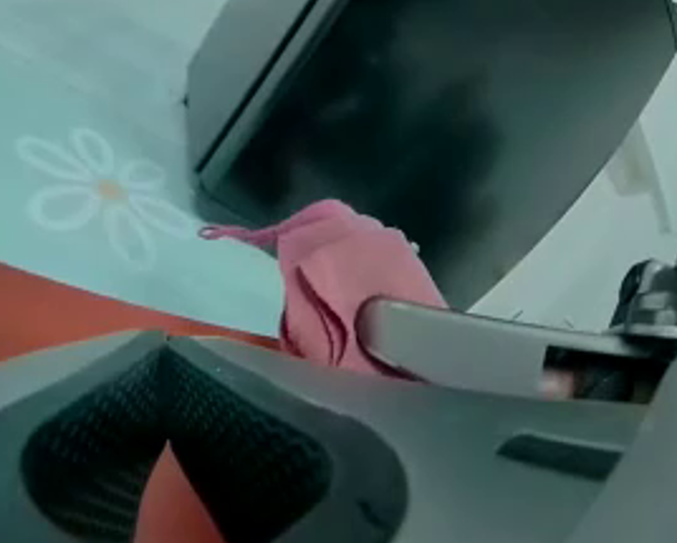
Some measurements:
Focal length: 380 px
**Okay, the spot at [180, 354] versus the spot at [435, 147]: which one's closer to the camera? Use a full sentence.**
When the spot at [180, 354] and the spot at [435, 147] are compared by distance to the camera, the closer is the spot at [180, 354].

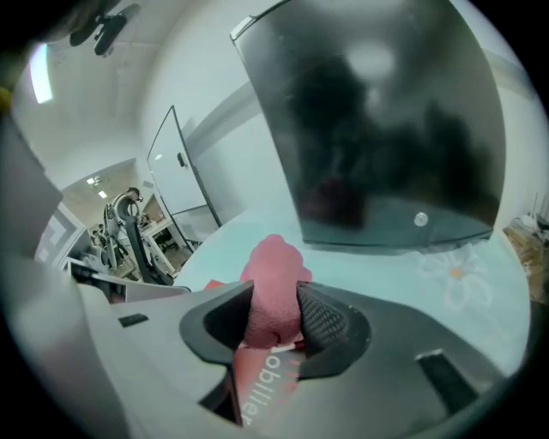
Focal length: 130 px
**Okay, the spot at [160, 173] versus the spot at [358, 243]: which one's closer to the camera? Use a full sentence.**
When the spot at [160, 173] and the spot at [358, 243] are compared by distance to the camera, the closer is the spot at [358, 243].

